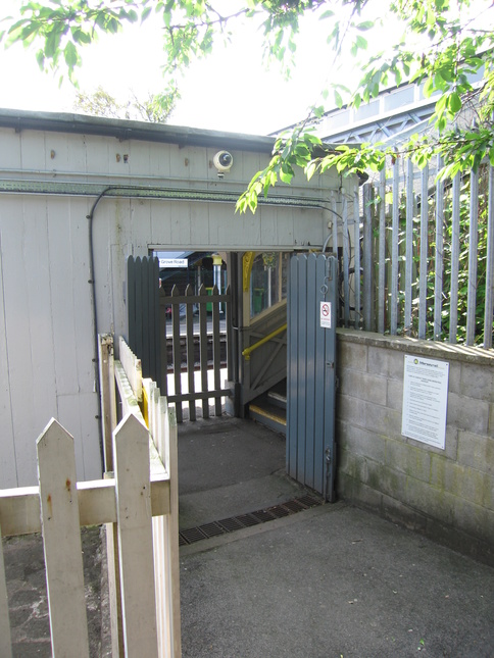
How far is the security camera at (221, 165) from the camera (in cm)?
536.7
